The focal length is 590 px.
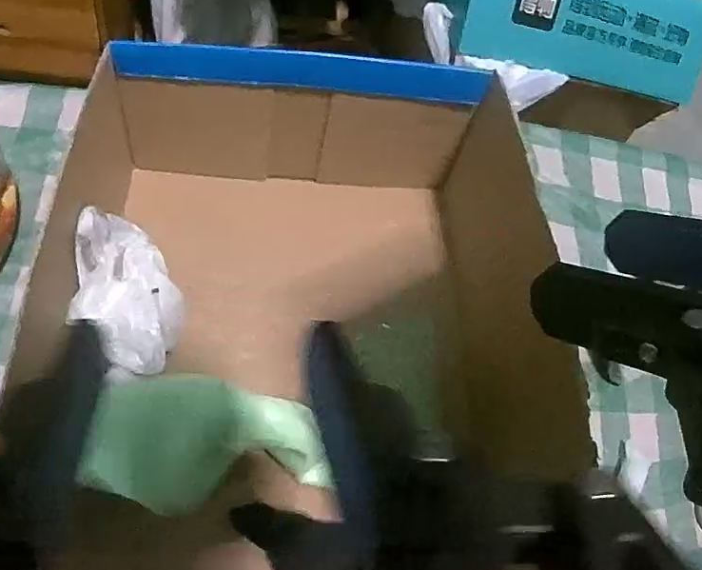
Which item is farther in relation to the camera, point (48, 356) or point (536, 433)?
point (536, 433)

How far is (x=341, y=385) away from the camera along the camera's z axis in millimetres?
100

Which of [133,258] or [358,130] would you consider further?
[358,130]

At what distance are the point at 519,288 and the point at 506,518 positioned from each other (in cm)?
22.1

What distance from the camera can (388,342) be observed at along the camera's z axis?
1.146ft

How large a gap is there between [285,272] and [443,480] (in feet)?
0.93

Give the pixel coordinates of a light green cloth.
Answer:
[185, 451]

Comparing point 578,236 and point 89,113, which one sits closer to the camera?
point 89,113

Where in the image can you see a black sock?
[323, 565]

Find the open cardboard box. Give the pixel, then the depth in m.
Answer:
[300,77], 0.305 m

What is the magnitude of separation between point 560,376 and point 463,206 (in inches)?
5.78

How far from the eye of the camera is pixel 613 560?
6.6 cm

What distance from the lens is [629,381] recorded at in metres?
0.38

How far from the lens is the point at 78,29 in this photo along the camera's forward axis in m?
0.70

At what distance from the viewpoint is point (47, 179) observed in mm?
348

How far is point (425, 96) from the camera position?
32.2cm

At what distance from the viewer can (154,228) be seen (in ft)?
1.15

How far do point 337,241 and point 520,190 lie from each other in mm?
130

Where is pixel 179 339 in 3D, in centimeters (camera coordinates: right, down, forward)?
(-9.7, 3.2, 32.4)

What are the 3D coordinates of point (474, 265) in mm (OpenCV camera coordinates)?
(74, -10, 344)
